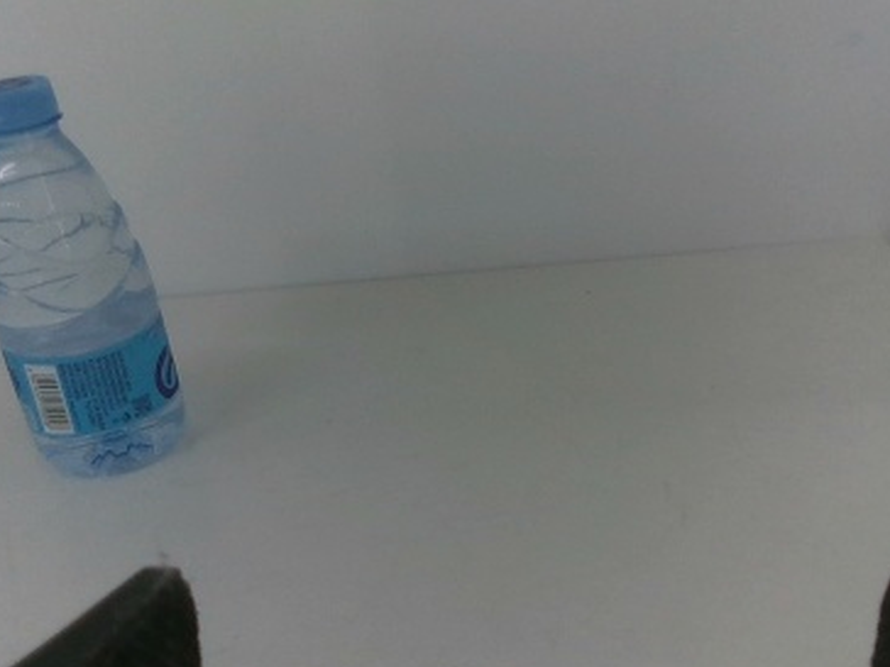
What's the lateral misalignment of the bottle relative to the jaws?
left 17.1 centimetres
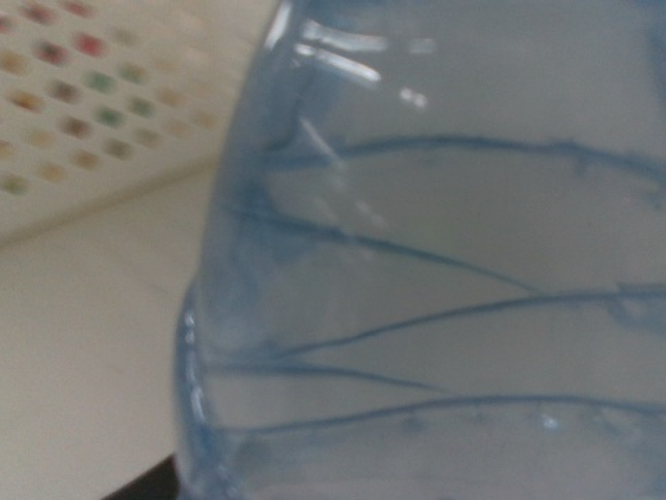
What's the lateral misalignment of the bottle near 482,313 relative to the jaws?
right 2.0 centimetres
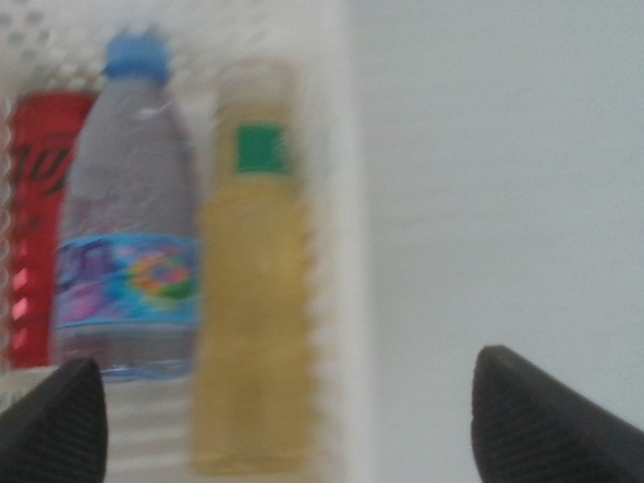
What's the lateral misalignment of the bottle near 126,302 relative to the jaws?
left 6.5 centimetres
